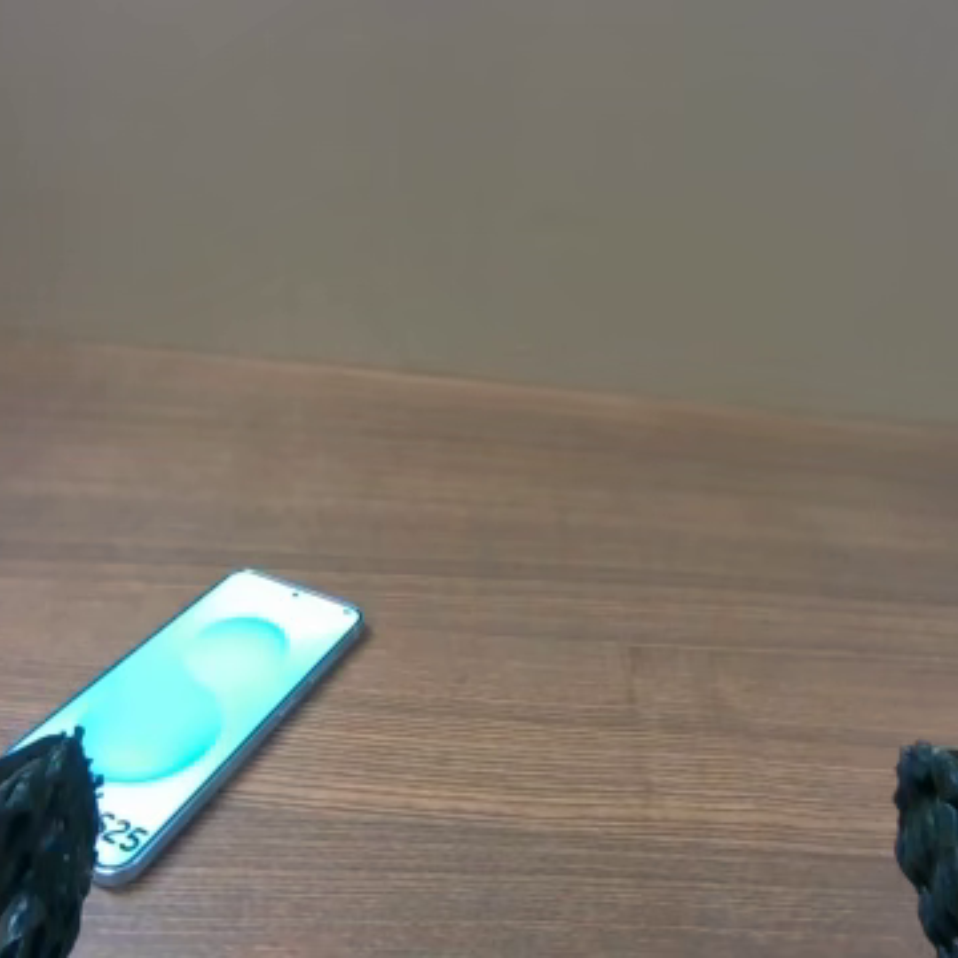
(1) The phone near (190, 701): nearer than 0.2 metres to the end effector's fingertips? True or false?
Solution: false
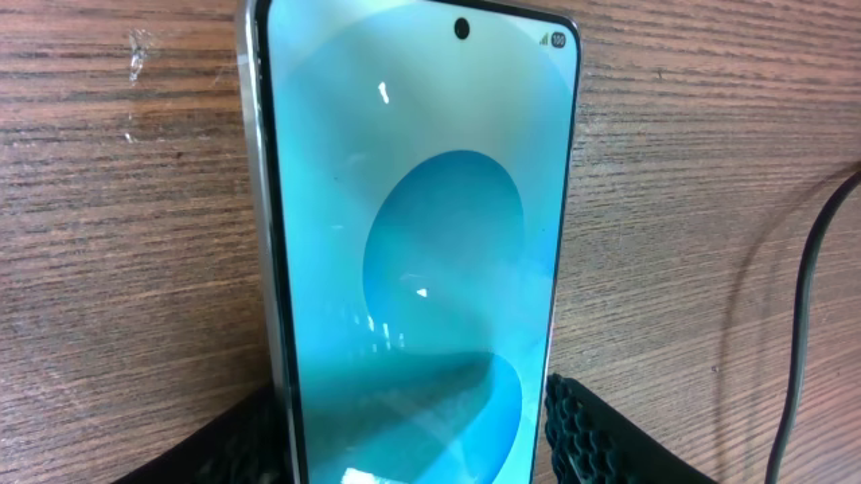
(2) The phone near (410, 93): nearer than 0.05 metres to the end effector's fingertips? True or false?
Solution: false
